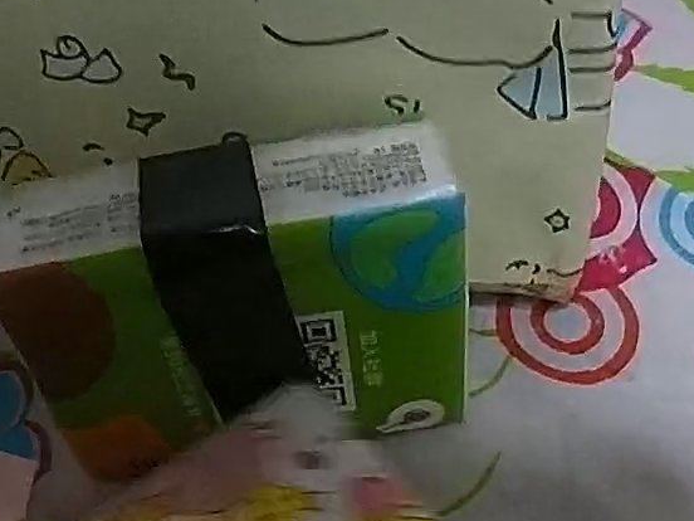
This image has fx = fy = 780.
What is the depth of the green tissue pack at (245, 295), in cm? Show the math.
Actual span ≈ 7.1 cm
Opposite edges: (10, 336), (465, 258)
Apparent span = √((465 − 10)² + (336 − 258)²) = 462 px
Distance from the camera = focal length × actual span / apparent span = 780 × 7.1 / 462 = 12.0 cm
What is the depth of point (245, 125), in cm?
12.8
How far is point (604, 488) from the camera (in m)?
0.130
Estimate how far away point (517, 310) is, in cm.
15.8
